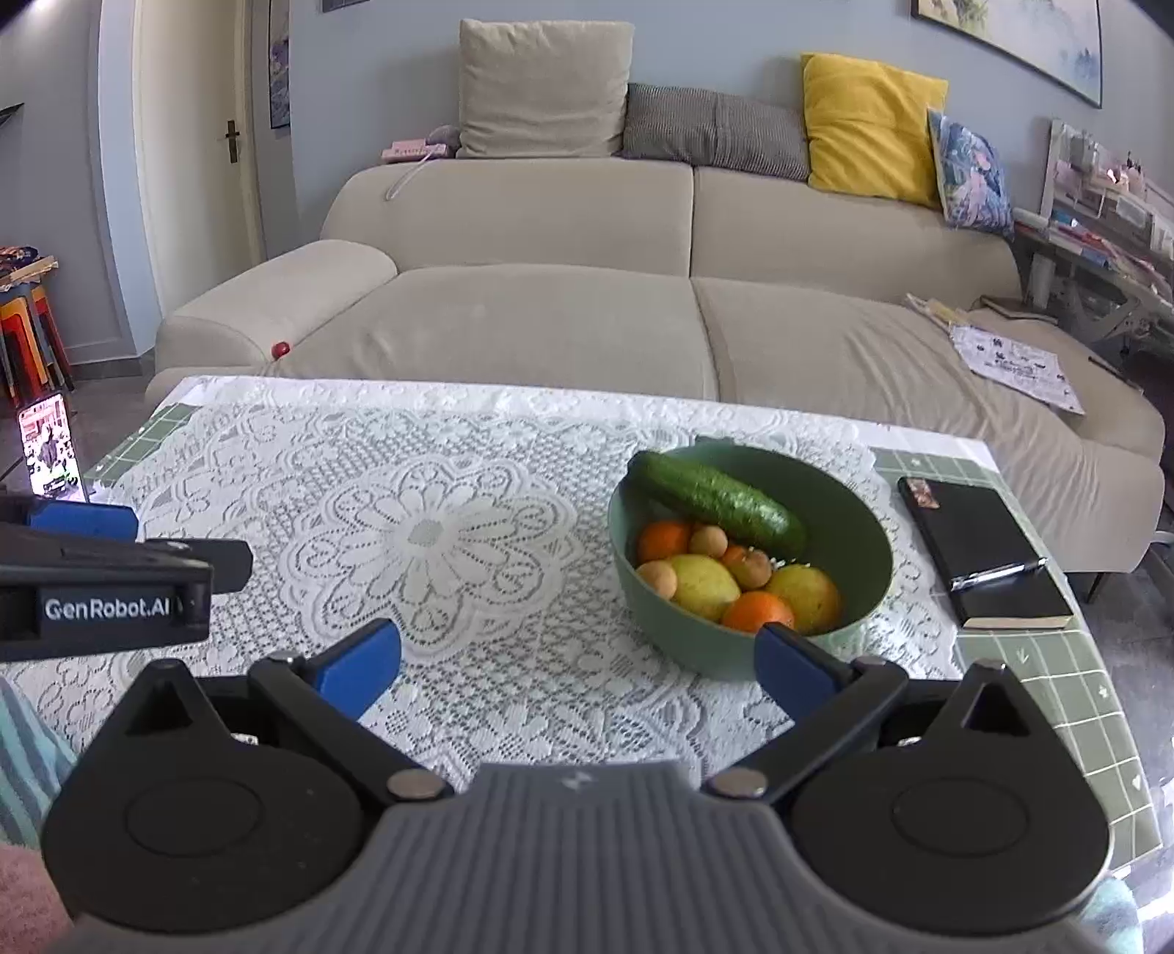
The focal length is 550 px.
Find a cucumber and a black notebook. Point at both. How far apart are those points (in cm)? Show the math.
Cucumber: pixel (698, 492), depth: about 37.7 cm
Black notebook: pixel (1000, 584), depth: about 39.1 cm
Gap across the image: about 31.5 cm
Depth gap = 39.1 - 37.7 = 1.4 cm
Straight-line distance = sqrt(gap across the image^2 + depth gap^2) = sqrt(31.5^2 + 1.4^2) = 31.5 cm
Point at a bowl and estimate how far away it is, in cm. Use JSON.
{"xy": [850, 548], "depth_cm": 37.9}
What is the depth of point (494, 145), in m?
1.234
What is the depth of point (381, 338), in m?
0.840
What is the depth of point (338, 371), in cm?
78.2
